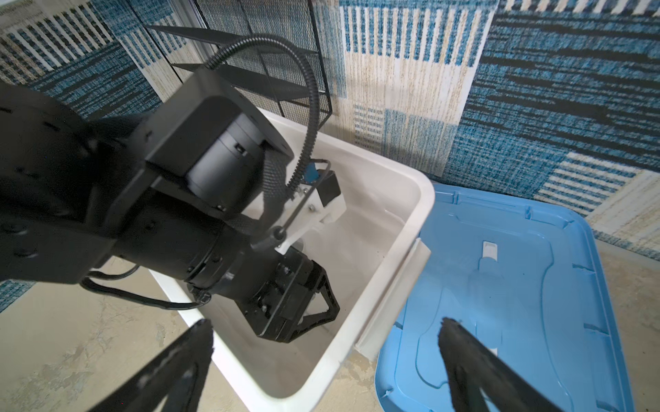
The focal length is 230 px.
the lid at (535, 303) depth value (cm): 30.2
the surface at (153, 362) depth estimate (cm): 7.0
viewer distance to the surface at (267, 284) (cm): 19.2
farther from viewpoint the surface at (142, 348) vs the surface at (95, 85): surface at (95, 85)
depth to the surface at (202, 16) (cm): 52.7
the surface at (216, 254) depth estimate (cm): 16.1
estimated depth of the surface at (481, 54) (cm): 30.0
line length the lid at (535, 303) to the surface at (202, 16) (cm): 79.3
